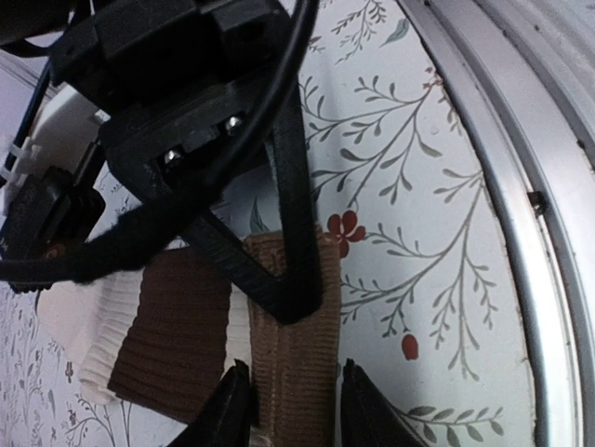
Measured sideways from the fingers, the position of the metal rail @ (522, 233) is 7.4 centimetres right.
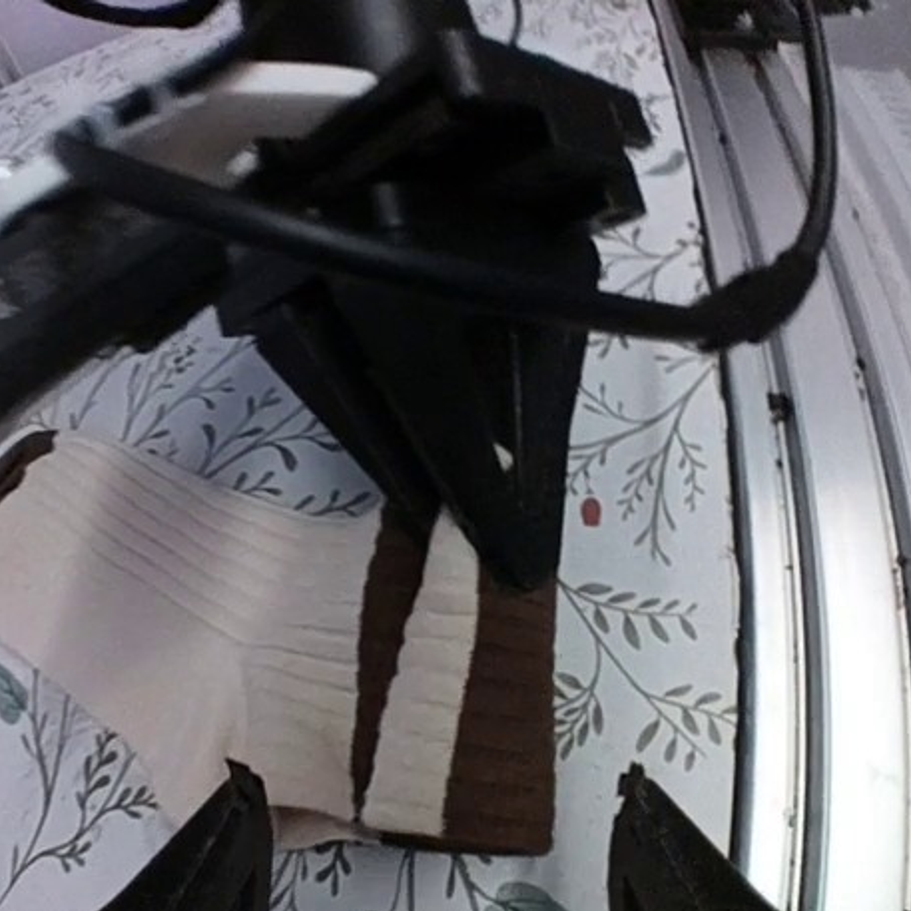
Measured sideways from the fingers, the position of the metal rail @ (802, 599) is 8.9 centimetres right.
